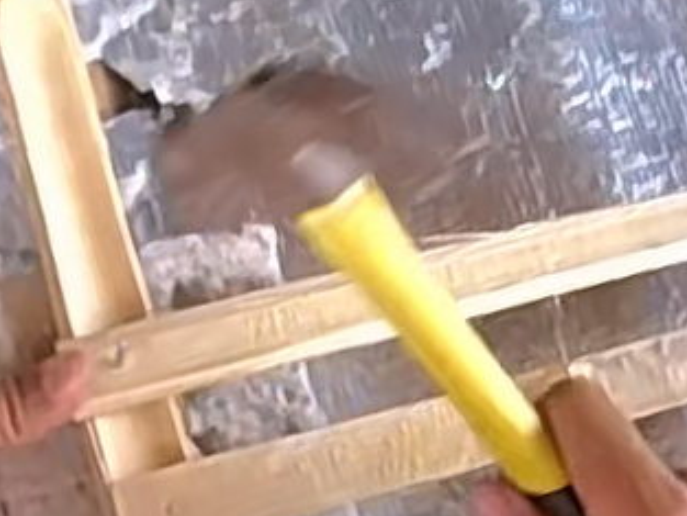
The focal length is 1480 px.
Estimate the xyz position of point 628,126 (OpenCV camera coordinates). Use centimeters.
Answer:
(12.1, -5.5, 62.2)

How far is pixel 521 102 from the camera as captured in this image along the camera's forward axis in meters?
0.618

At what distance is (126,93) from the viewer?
644mm

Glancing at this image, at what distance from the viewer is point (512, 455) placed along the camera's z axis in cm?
38.7

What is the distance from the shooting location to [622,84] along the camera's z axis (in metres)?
0.631

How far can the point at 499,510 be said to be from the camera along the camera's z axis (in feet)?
1.304

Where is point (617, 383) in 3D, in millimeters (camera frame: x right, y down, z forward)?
(95, 43, 507)

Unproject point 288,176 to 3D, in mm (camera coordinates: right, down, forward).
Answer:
(-13, -20, 366)

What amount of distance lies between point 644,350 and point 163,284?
170mm

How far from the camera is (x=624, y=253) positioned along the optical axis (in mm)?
531

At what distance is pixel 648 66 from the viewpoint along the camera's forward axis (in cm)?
63.8

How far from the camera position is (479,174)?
604mm

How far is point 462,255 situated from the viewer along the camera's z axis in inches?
20.46
